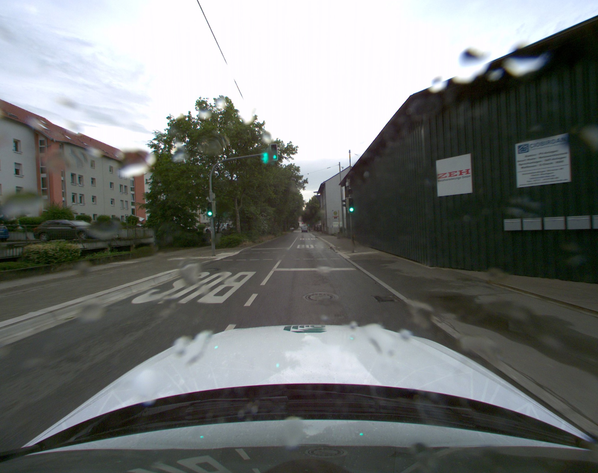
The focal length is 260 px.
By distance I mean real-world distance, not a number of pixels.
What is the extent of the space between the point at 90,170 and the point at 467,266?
48177 mm

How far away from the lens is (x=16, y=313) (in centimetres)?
456

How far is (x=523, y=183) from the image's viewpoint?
22.8 feet

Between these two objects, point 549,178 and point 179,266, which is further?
point 179,266

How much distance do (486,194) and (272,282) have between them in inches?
273

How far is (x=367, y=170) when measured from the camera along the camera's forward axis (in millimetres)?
16526

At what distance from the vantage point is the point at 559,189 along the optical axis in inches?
254

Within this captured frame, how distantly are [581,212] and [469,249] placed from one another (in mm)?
2602

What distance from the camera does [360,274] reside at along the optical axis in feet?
27.9

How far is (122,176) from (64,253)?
39096mm

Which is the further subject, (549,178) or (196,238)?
(196,238)

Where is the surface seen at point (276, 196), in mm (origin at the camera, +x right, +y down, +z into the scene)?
(-3401, -6154, 39244)

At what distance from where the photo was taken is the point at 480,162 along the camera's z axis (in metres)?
7.58

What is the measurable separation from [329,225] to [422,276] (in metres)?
42.8

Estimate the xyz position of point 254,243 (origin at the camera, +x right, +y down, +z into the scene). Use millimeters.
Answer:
(-4393, 616, 25369)

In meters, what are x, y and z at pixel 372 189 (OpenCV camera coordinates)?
(4.58, -2.86, 15.74)

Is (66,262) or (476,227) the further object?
(66,262)

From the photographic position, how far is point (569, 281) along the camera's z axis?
632 cm

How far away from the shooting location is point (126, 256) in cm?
1642

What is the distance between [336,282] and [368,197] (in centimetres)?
1074

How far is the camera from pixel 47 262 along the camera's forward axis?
1188 centimetres

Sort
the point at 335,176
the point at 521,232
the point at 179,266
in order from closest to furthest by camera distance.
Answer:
the point at 521,232, the point at 179,266, the point at 335,176

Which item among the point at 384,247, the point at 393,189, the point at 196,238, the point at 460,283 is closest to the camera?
the point at 460,283
